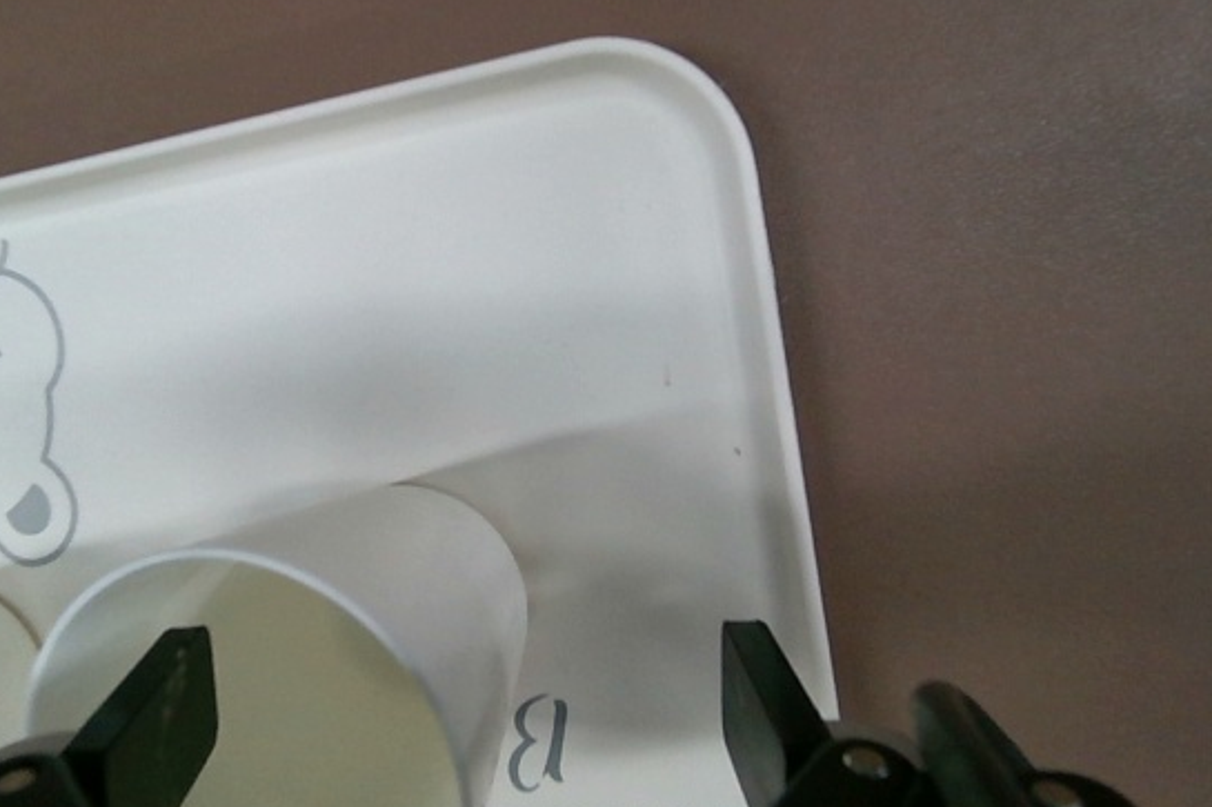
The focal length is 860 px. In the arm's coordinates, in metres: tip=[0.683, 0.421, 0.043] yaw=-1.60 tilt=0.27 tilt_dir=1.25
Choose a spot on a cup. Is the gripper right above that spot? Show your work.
Cup: pixel (368, 614)
Where the gripper would land: (477, 623)
Gap right in the picture ≈ -0.004 m
Gap up in the picture ≈ 0.018 m
Picture right, in the arm's axes = (cos(yaw), sin(yaw)) = (cos(-1.60), sin(-1.60)) = (-0.029, -1.000)
Picture up, in the arm's axes = (-sin(yaw), cos(yaw)) = (1.000, -0.029)
Move = gap right × picture right + gap up × picture up = -0.004 × (-0.029, -1.000) + 0.018 × (1.000, -0.029) = (0.018, 0.003) m
Goal = tip + move = (0.683, 0.421) + (0.018, 0.003) = (0.701, 0.424) m
Length of the move = √(0.018² + 0.003²) = 0.018 m
Lined up (within 0.02 m)? 0.018 < 0.02, so yes
